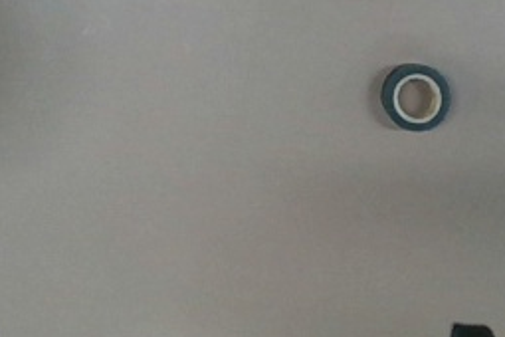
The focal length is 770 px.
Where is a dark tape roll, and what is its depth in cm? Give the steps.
Pixel: (420, 80)
Edge pixels: (381, 97), (450, 97)
Apparent size = 450 - 381 = 69 px
Real size ≈ 5.6 cm
Depth = focal length · real size / apparent size = 770 · 5.6 / 69 = 62.5 cm
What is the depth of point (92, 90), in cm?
62.1
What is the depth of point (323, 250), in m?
0.638
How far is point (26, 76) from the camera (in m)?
0.620
